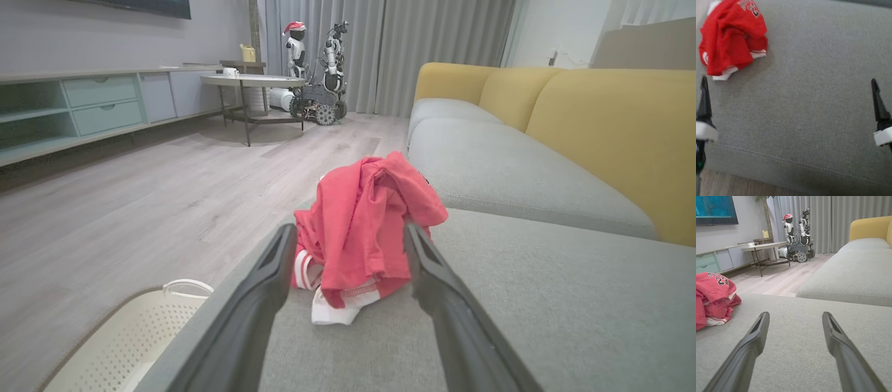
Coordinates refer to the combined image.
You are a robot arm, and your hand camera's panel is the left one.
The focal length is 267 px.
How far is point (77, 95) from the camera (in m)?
1.318
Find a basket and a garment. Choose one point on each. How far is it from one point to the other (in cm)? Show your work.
Basket: pixel (130, 339), depth ~ 55.0 cm
Garment: pixel (362, 229), depth ~ 23.5 cm
Offset in the image plane ~ 54.6 cm
Depth offset = 55.0 - 23.5 = 31.5 cm
Total distance = sqrt(offset in the image plane**2 + depth offset**2) = sqrt(54.6**2 + 31.5**2) = 63.0 cm
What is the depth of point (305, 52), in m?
3.515
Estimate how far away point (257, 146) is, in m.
2.004
